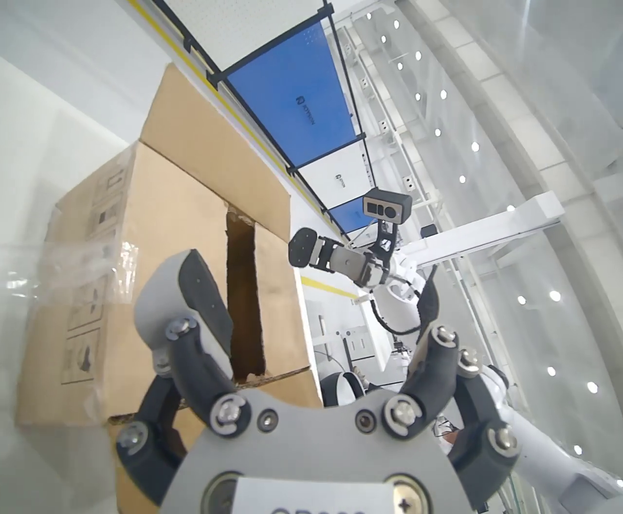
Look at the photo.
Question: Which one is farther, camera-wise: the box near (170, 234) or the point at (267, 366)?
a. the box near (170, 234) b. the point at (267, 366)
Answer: b

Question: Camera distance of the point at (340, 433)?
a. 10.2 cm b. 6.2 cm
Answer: b

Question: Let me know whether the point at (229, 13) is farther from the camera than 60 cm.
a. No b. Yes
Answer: b

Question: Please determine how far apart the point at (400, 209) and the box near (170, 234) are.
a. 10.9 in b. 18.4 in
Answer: a

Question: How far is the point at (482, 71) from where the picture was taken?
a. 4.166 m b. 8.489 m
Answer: a

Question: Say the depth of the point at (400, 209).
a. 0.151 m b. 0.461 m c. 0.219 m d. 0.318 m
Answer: d

